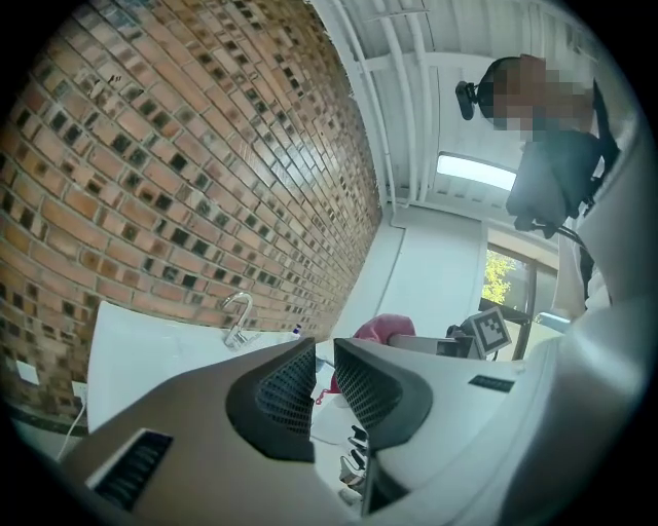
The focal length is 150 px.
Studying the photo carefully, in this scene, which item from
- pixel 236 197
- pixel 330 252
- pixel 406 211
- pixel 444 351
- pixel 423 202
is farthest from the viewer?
pixel 406 211

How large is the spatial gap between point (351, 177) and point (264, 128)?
2.461 feet

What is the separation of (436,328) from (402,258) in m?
0.877

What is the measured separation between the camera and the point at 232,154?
417 mm

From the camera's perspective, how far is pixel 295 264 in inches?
34.08

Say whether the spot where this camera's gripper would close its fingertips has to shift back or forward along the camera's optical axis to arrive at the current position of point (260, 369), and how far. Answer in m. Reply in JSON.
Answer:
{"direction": "back", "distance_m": 0.047}

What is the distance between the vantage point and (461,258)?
149.6 cm

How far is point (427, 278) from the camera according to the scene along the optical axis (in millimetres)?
1570

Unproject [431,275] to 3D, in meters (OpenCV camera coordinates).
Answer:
(1.197, 0.181, 1.566)

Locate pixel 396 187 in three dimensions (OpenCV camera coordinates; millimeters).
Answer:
(1019, -1058, 2021)

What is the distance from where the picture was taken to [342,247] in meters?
1.295

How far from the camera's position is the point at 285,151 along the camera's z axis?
1.895 ft

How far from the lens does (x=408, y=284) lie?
162.7cm

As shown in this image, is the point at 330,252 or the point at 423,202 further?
the point at 423,202

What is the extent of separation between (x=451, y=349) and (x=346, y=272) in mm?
1366

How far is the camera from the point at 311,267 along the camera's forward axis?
1.000m

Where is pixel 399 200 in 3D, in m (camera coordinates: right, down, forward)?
(1.004, -0.815, 1.936)

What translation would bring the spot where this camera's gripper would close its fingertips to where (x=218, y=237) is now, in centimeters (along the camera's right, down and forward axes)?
(-38.7, -13.2, 36.9)

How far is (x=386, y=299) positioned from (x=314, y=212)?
1.304 metres

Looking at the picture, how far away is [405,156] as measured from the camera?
1.506 m

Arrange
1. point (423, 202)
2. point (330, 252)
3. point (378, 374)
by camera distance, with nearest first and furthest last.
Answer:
point (378, 374) < point (330, 252) < point (423, 202)

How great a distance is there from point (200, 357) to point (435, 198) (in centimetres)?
260.2

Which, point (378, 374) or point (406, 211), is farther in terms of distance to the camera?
point (406, 211)

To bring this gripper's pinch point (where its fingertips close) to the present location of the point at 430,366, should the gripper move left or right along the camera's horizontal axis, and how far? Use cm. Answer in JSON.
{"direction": "right", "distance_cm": 4.0}

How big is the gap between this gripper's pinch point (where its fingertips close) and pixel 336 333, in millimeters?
1782

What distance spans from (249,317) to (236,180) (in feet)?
2.021

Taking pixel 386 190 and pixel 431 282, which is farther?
pixel 386 190
